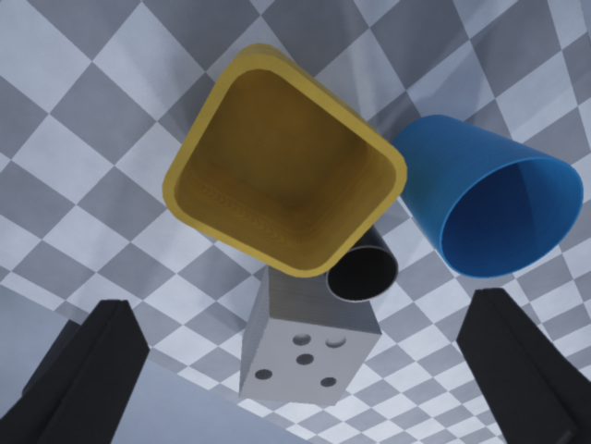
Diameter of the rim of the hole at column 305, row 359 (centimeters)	1.7 centimetres
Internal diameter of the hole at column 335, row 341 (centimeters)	1.9 centimetres
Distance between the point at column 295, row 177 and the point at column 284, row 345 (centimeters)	15.2 centimetres
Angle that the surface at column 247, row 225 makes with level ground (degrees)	90 degrees
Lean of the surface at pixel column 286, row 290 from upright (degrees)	0 degrees
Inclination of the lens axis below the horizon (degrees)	58 degrees
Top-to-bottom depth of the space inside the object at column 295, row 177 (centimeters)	9.0 centimetres
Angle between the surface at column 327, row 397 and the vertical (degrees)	90 degrees
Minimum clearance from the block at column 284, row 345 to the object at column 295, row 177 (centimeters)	6.5 centimetres
